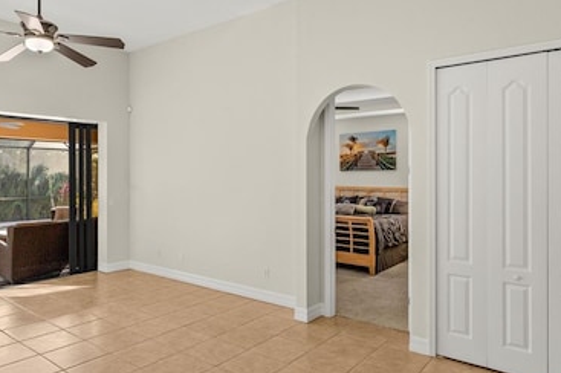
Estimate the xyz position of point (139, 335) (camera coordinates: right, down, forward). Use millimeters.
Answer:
(-1332, 1390, 3800)

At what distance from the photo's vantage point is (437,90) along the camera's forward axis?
3612 millimetres

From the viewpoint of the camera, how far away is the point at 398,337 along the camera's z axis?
4012 millimetres

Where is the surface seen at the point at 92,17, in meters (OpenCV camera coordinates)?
(-2.38, -2.12, 4.93)

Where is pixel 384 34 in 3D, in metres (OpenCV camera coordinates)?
(0.89, -1.36, 3.83)

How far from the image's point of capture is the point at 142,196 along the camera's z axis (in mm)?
6325

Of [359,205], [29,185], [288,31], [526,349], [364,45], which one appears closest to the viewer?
[526,349]

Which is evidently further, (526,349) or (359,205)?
(359,205)

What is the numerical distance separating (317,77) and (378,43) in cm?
66

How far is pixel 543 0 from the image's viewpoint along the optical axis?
317 centimetres

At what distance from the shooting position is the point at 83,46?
5.60 m

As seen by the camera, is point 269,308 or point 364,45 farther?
point 269,308

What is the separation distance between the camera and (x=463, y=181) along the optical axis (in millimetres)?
3522

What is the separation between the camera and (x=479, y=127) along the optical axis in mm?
3458

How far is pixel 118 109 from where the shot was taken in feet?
20.7

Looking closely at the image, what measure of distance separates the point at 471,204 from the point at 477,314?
2.81 feet

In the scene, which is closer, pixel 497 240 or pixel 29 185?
pixel 497 240

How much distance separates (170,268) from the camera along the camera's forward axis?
5.97m

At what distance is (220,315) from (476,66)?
3315 millimetres

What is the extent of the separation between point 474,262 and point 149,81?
4.94 meters

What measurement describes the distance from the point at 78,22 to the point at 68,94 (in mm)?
1048

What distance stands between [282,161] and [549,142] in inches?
98.0

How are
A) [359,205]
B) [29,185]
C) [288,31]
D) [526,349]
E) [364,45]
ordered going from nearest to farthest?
[526,349], [364,45], [288,31], [359,205], [29,185]
